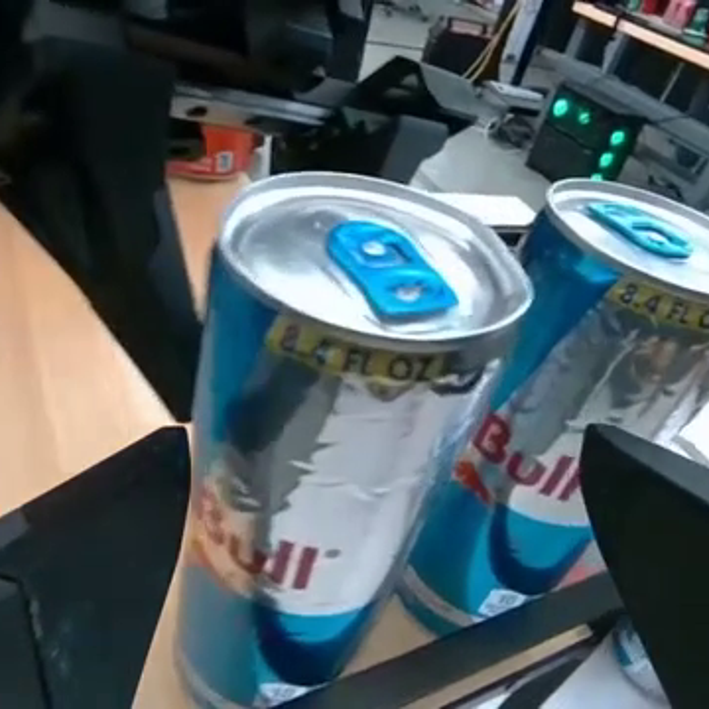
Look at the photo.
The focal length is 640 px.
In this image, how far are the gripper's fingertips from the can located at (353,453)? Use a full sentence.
The separation between the fingertips and the can located at (353,453) measures 8 mm.

